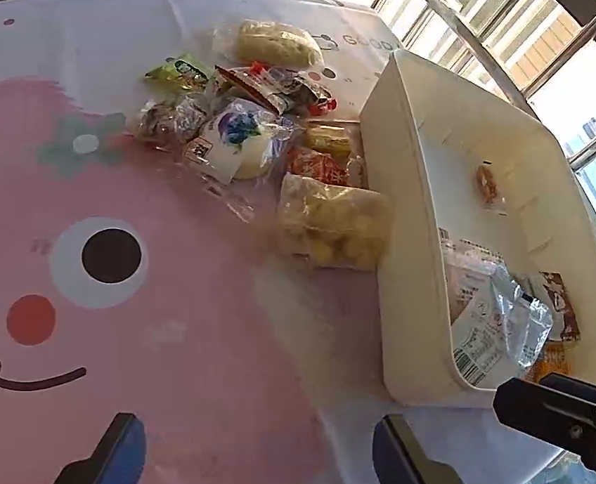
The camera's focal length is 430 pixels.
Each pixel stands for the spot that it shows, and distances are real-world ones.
**Question:** Based on this photo, what's the distance between pixel (119, 363) and pixel (558, 244)?
**Answer:** 44.9 cm

**Question:** Need the closer of pixel (181, 282) and pixel (119, 363) to the camera.
**Answer:** pixel (119, 363)

**Question:** I need the actual distance from pixel (195, 346) to pixel (434, 126), not the on-screen one.
**Answer:** 35.8 cm

**Question:** I want to know how far pixel (181, 282) is from pixel (433, 283).
**Answer:** 16.5 cm

**Question:** what depth is pixel (468, 11) at
**Answer:** 58.6 cm

